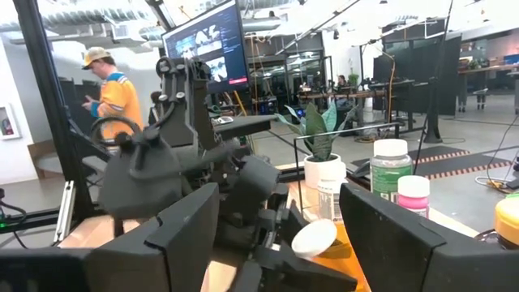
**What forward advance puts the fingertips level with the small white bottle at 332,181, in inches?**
10.5 in

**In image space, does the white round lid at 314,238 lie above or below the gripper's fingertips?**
below

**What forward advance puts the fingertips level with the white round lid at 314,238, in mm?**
95 mm

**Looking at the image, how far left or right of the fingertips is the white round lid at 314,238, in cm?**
4.0 cm right

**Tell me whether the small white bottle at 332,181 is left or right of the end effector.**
right

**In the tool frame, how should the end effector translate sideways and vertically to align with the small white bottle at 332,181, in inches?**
4.2 in right, 5.4 in down

